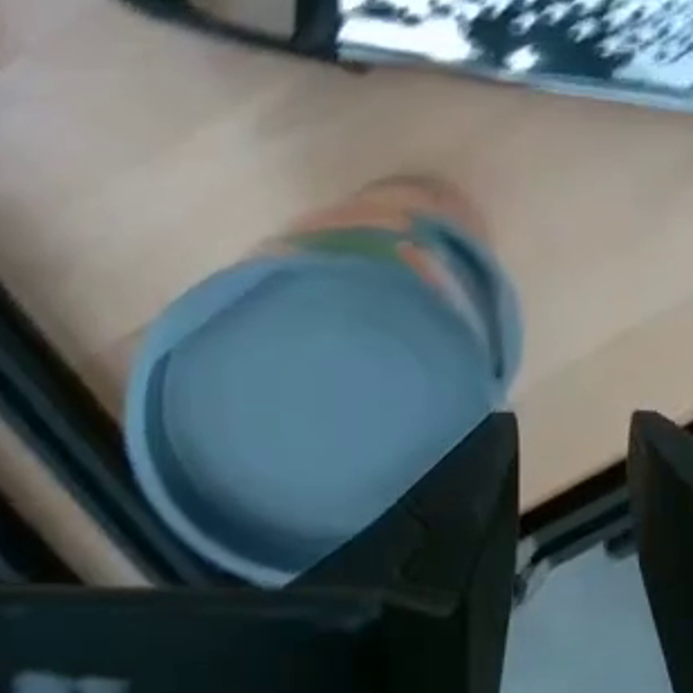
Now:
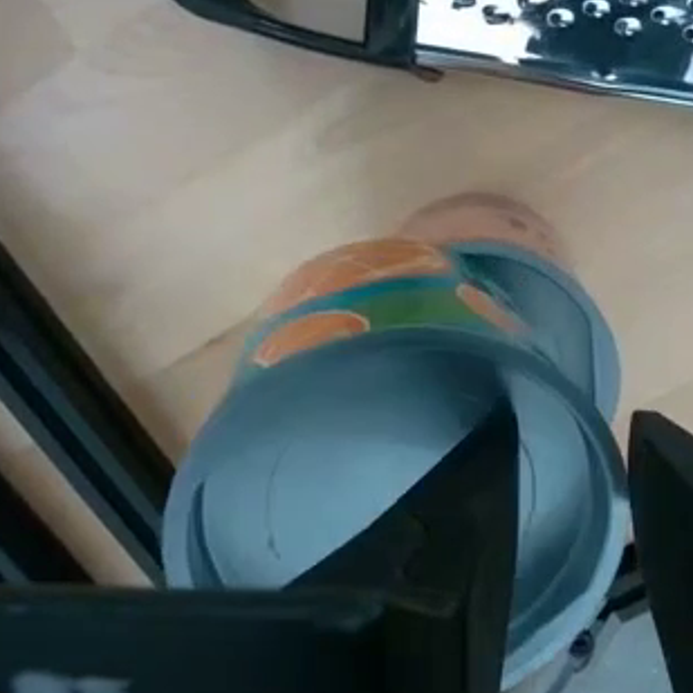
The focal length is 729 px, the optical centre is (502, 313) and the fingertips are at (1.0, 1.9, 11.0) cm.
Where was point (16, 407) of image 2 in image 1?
out of view
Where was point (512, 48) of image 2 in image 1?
[427, 45]
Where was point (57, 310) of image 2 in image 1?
[11, 290]
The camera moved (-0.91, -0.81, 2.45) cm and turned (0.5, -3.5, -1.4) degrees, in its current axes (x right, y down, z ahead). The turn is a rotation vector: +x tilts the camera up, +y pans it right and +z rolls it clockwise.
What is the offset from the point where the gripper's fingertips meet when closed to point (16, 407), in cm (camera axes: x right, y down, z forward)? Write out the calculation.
In image 1: out of view, so can't triangulate
Depth by eye ≈ 21.5 cm
Right of the camera ≈ -14.5 cm
Down from the camera ≈ 2.8 cm
From the fingertips = (right, down, depth) − fingertips = (-14.5, 2.8, 21.5) − (1.0, 1.9, 11.0) = (-15.5, 0.9, 10.5) cm
Would the fingertips close on that exact spot? no
